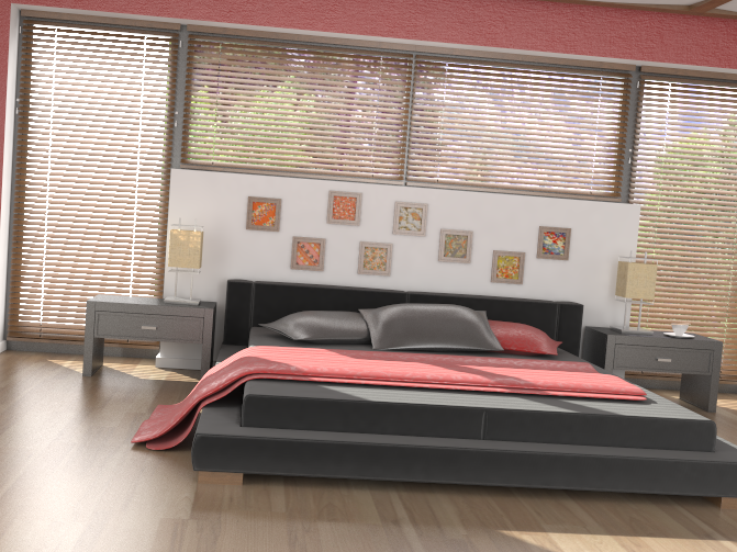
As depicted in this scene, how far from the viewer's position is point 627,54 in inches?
242

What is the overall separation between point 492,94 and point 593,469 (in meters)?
3.28

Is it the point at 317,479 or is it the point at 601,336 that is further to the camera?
the point at 601,336

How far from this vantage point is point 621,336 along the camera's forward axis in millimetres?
5701

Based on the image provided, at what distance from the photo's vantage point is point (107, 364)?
5.80m

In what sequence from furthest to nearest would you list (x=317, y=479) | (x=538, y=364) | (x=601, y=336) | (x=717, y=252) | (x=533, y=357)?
1. (x=717, y=252)
2. (x=601, y=336)
3. (x=533, y=357)
4. (x=538, y=364)
5. (x=317, y=479)

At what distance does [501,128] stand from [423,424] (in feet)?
10.0

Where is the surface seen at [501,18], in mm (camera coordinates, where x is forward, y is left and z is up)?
(6042, -818, 1591)

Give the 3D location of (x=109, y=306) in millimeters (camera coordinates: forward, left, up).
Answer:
(5370, 1438, -171)

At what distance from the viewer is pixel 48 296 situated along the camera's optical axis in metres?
6.04

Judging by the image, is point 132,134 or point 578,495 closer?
point 578,495

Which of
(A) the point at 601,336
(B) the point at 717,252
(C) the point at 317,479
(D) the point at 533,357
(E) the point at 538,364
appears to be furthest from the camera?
(B) the point at 717,252

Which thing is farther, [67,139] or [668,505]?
[67,139]

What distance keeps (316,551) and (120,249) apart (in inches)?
142

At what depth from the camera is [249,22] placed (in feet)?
19.3

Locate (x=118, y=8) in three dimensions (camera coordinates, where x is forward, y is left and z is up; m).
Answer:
(5.79, 1.49, 1.60)

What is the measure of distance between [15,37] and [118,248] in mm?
1412

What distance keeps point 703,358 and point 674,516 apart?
239 centimetres

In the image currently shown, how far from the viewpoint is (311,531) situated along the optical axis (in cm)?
307

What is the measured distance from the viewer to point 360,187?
19.4 ft

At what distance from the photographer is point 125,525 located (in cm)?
299

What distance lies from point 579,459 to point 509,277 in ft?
8.27

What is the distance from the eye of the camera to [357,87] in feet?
20.4
